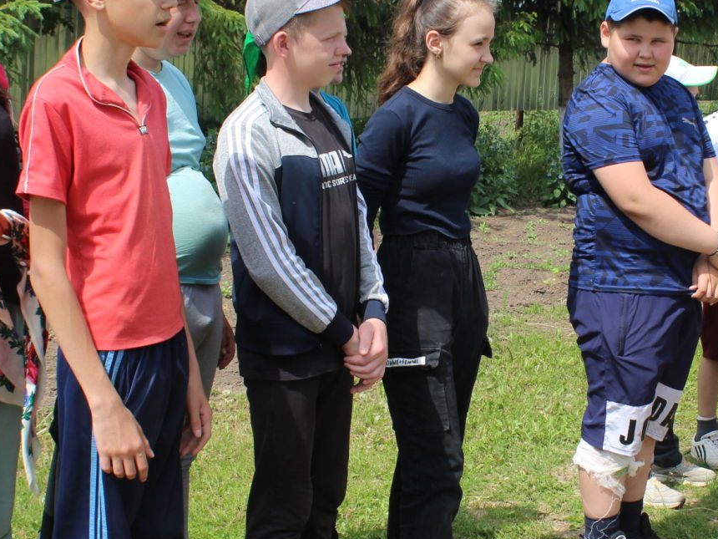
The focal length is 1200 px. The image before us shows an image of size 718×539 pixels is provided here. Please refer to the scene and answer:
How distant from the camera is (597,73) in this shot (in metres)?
4.39

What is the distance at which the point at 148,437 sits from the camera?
314 centimetres

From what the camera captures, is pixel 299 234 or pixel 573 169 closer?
pixel 299 234

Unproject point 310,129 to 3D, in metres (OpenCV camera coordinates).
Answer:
(-0.14, -0.41, 3.51)

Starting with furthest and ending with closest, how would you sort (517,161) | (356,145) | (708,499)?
(517,161) > (708,499) > (356,145)

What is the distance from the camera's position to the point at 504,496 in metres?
5.37

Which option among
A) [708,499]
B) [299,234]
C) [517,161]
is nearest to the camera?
[299,234]

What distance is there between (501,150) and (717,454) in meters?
7.99

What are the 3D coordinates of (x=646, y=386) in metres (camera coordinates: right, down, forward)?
(1.04, 0.42, 4.23)

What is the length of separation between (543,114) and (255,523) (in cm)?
1229

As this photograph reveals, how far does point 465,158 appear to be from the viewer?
3.84 meters

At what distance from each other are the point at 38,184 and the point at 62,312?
0.31 metres

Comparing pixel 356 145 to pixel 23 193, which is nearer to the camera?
pixel 23 193

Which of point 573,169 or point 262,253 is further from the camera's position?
point 573,169

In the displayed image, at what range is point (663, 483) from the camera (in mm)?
5570

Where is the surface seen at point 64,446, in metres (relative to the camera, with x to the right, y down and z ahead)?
(-0.71, 0.43, 3.03)

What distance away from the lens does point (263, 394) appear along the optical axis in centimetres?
349

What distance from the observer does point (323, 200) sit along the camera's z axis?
3475 mm

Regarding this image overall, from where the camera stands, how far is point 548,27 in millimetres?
14513

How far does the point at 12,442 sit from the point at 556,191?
35.5ft

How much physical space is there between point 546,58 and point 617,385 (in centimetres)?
1273

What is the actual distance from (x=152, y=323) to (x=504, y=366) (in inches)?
174

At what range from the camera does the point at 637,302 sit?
4.24 meters
